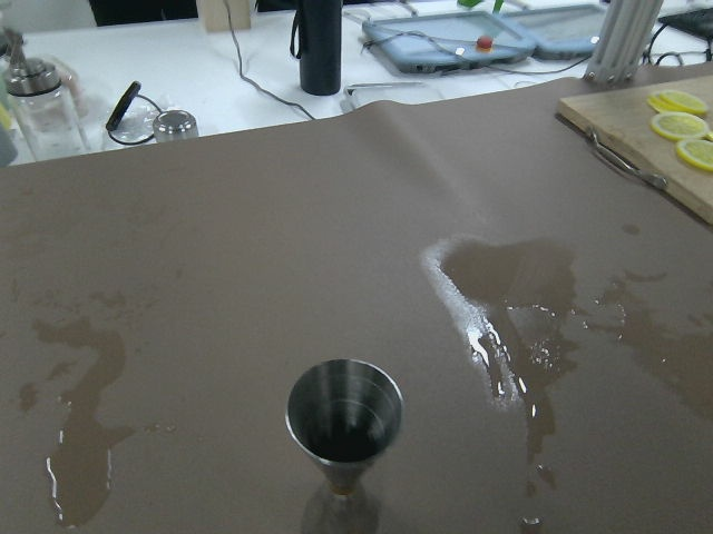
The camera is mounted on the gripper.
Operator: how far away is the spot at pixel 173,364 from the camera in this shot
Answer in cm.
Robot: Around 35.3 cm.
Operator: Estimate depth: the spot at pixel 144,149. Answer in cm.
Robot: Depth: 54.0 cm.
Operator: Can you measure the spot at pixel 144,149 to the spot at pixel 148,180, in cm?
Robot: Best guess: 5.8 cm.
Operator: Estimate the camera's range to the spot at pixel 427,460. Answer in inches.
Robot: 12.3 in or so.
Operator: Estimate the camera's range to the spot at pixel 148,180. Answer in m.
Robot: Around 0.502 m.
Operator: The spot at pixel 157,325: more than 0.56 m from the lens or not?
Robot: No
